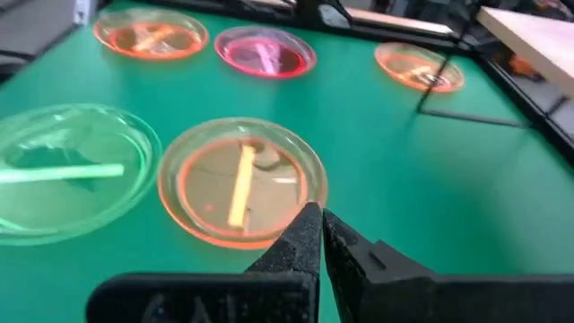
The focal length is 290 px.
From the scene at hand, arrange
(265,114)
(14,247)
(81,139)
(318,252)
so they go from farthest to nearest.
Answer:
(265,114), (81,139), (14,247), (318,252)

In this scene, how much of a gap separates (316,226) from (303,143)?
0.250 metres

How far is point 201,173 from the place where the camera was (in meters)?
0.282

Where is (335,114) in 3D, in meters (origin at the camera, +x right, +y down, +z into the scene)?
(0.063, -0.064, 0.383)

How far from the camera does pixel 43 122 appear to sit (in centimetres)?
29.7

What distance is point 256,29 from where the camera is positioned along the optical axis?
50.9 cm

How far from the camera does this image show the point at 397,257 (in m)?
0.065

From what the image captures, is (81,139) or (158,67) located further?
(158,67)

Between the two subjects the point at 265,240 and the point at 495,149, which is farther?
the point at 495,149

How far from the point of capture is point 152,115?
13.00 inches

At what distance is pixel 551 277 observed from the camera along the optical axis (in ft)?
0.116

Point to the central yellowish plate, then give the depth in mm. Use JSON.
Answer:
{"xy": [239, 179], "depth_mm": 283}

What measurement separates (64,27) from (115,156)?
304 millimetres

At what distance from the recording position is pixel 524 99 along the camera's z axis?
0.471m

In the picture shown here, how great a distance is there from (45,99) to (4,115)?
39 mm

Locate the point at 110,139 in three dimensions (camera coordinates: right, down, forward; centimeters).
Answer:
(-18.3, -2.4, 29.7)

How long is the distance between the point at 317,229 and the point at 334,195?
0.702 feet

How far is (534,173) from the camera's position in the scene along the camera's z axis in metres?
0.360
